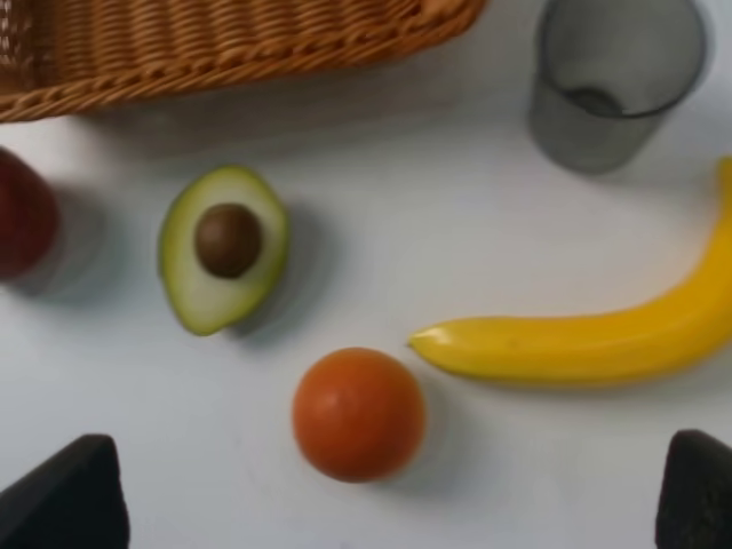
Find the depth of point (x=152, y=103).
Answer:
about 16.5 inches
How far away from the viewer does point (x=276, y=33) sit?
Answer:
about 15.3 inches
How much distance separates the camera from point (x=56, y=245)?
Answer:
about 16.2 inches
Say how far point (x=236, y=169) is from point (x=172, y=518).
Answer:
about 7.5 inches
